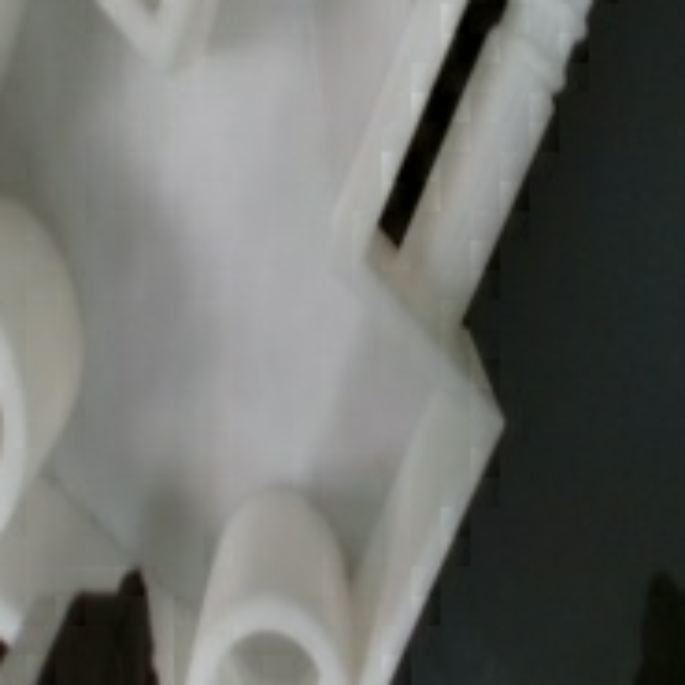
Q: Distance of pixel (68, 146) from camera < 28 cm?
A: Yes.
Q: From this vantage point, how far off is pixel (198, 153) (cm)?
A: About 12.2 cm.
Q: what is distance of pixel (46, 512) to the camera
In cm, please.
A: About 13.0 cm.
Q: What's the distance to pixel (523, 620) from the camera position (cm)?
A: About 14.7 cm.
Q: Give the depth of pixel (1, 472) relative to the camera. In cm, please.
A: About 10.8 cm.
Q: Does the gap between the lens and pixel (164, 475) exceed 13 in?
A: No.
